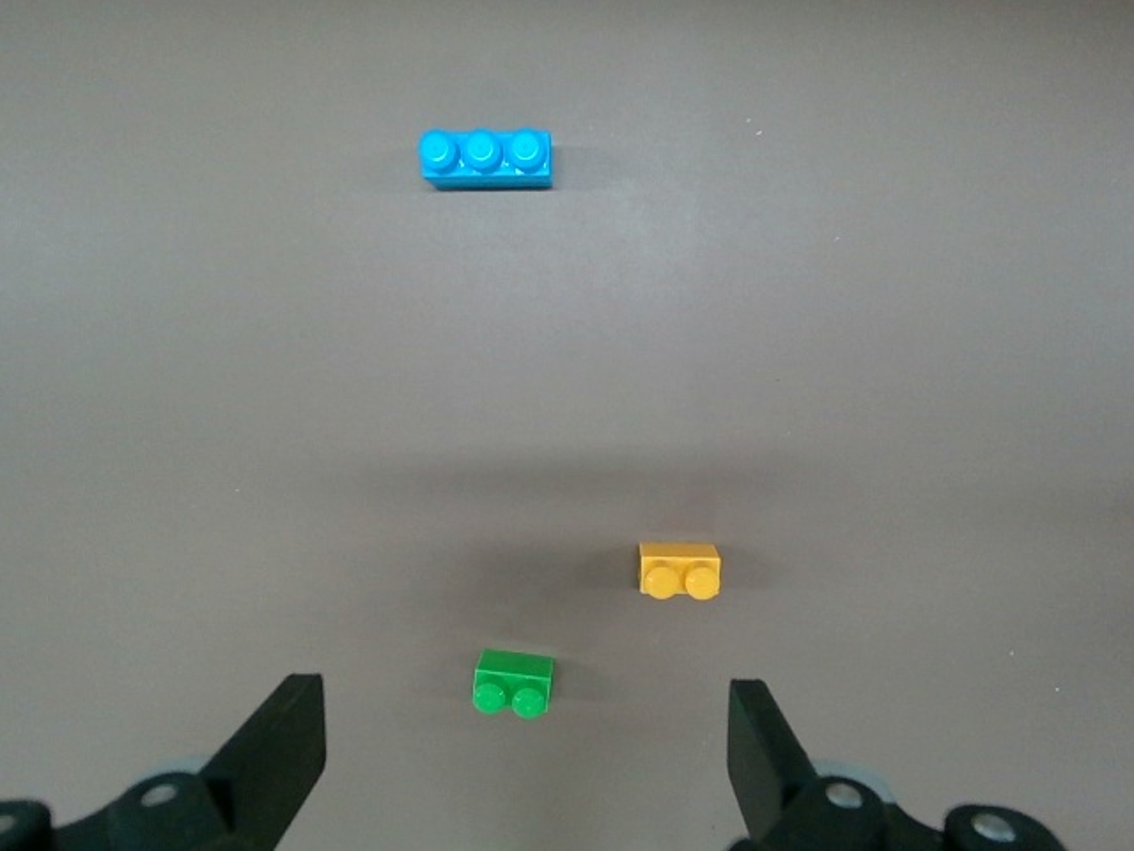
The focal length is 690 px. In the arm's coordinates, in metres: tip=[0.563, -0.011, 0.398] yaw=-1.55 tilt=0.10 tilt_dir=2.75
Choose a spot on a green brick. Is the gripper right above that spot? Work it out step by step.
Green brick: at (509, 678)
Going straight down, the gripper lands at: (580, 419)
Offset right in the picture ≈ -0.060 m
Offset up in the picture ≈ -0.207 m
Picture right, in the arm's axes = (cos(yaw), sin(yaw)) = (cos(-1.55), sin(-1.55)) = (0.021, -1.000)
Picture up, in the arm's axes = (-sin(yaw), cos(yaw)) = (1.000, 0.021)
Move = offset right × picture right + offset up × picture up = -0.060 × (0.021, -1.000) + (-0.207) × (1.000, 0.021) = (-0.208, 0.056) m
Goal = tip + move = (0.563, -0.011) + (-0.208, 0.056) = (0.355, 0.045) m
Distance to move = √((-0.208)² + 0.056²) = 0.215 m
Lined up (within 0.02 m)? 0.215 ≥ 0.02, so no
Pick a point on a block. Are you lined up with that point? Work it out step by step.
Block: at (458, 158)
Going straight down, the gripper lands at: (580, 419)
Offset right in the picture ≈ -0.085 m
Offset up in the picture ≈ 0.198 m
Picture right, in the arm's axes = (cos(yaw), sin(yaw)) = (cos(-1.55), sin(-1.55)) = (0.021, -1.000)
Picture up, in the arm's axes = (-sin(yaw), cos(yaw)) = (1.000, 0.021)
Move = offset right × picture right + offset up × picture up = -0.085 × (0.021, -1.000) + 0.198 × (1.000, 0.021) = (0.196, 0.089) m
Goal = tip + move = (0.563, -0.011) + (0.196, 0.089) = (0.759, 0.078) m
Distance to move = √(0.196² + 0.089²) = 0.215 m
Lined up (within 0.02 m)? 0.215 ≥ 0.02, so no
